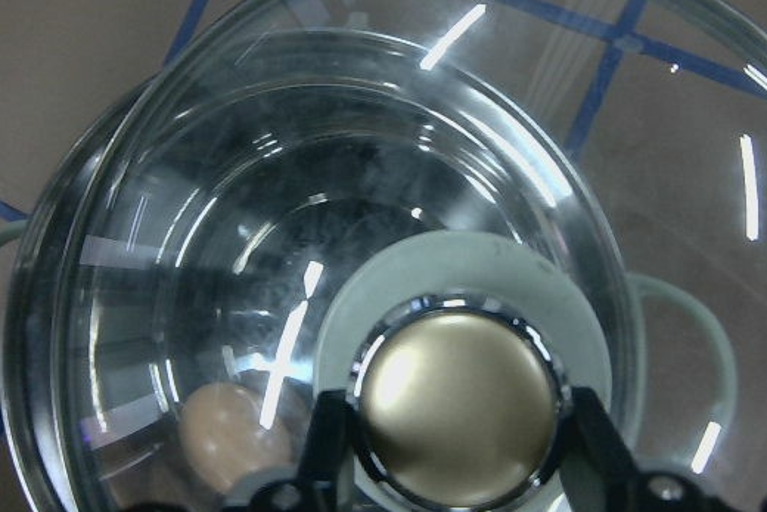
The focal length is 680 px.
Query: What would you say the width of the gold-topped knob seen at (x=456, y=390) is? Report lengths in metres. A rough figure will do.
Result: 0.04 metres.
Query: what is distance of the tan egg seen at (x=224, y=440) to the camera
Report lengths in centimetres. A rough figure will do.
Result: 23 centimetres.
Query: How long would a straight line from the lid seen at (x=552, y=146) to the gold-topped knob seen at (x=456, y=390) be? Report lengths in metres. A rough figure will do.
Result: 0.12 metres.
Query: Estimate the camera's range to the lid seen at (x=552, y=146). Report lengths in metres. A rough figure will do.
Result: 0.24 metres.
